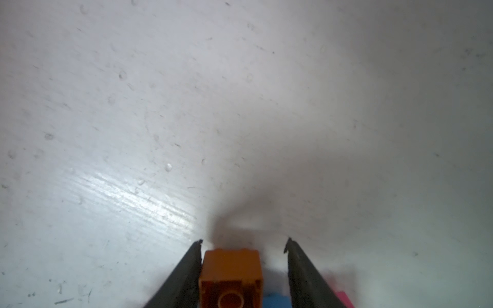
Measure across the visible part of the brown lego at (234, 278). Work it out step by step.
Real size: about 3.0 cm
Endpoints: (199, 278), (262, 278)
Size in the image = 262 - 199 = 63 px
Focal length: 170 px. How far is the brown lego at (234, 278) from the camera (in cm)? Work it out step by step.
Depth = focal length * real size / size in the image = 170 * 3.0 / 63 = 8.1 cm
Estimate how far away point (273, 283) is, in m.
0.114
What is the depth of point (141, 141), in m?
0.092
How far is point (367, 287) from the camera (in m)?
0.119
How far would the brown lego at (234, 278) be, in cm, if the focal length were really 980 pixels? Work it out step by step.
Depth = focal length * real size / size in the image = 980 * 3.0 / 63 = 46.7 cm
